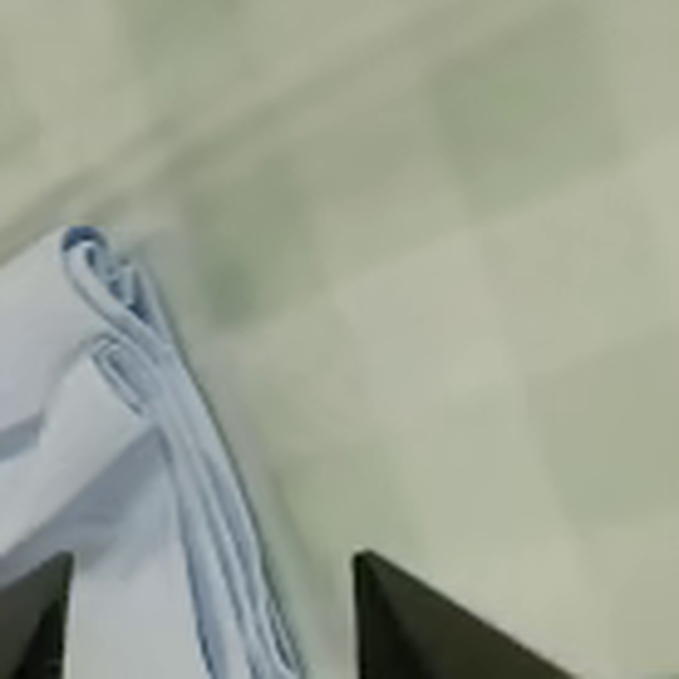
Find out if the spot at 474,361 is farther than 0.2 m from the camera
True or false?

true

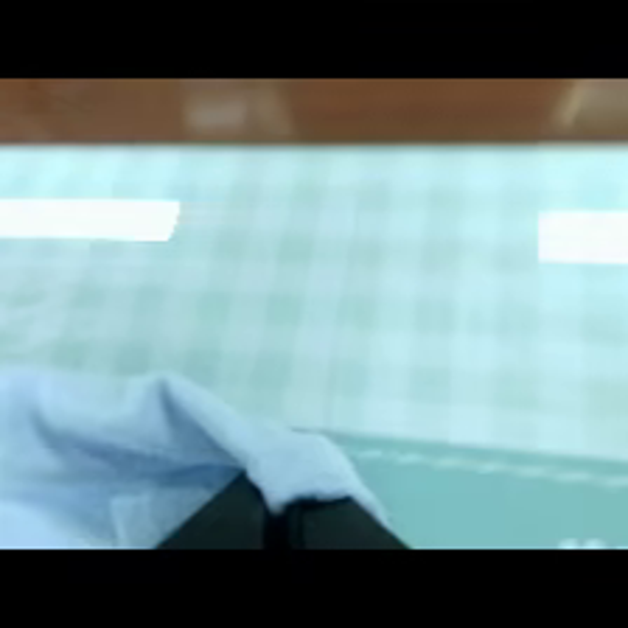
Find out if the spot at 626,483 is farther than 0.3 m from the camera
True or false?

true

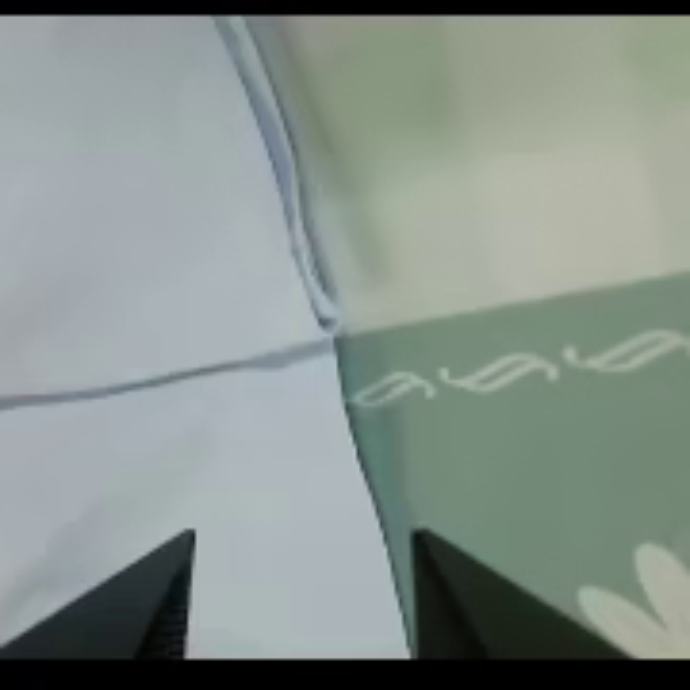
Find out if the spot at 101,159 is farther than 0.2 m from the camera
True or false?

true

